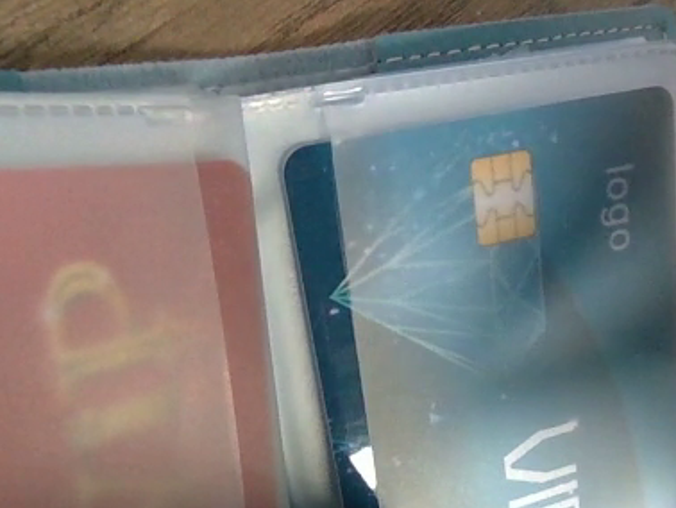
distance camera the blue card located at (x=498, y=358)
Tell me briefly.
Looking through the camera, the blue card located at (x=498, y=358) is about 92 mm away.

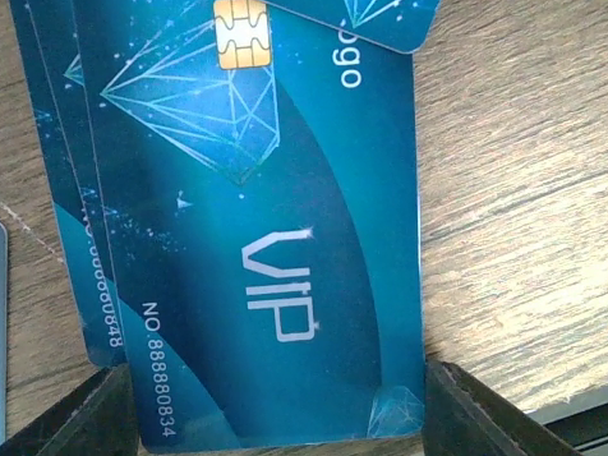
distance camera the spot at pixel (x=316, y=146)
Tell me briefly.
Looking through the camera, the spot at pixel (x=316, y=146) is about 84 mm away.

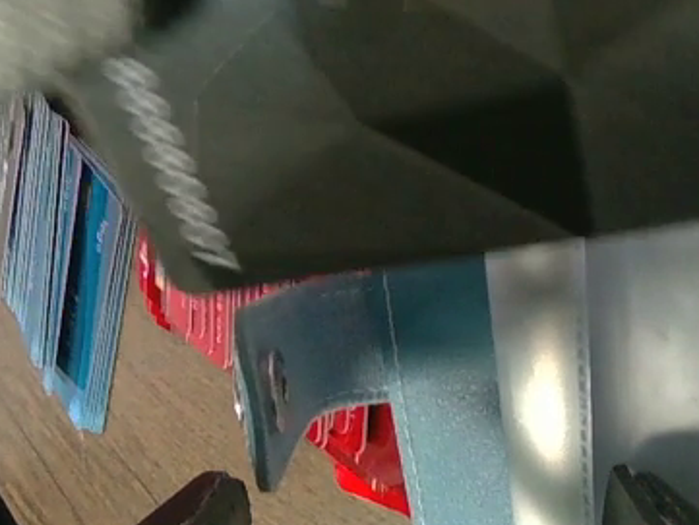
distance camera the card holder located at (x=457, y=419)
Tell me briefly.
Looking through the camera, the card holder located at (x=457, y=419) is about 112 mm away.

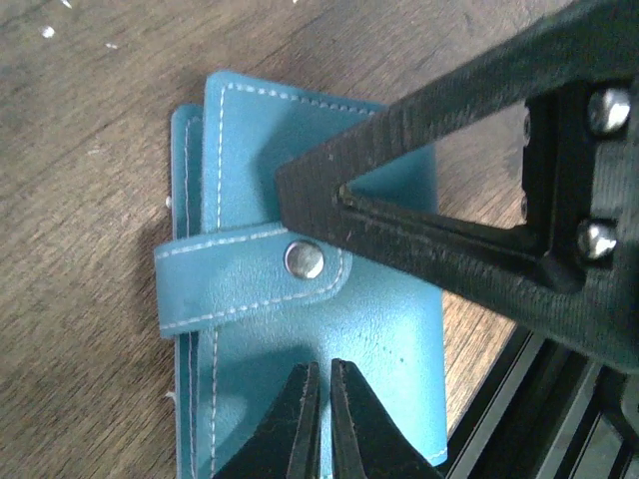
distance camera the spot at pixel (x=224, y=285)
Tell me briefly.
Looking through the camera, the spot at pixel (x=224, y=285) is about 89 mm away.

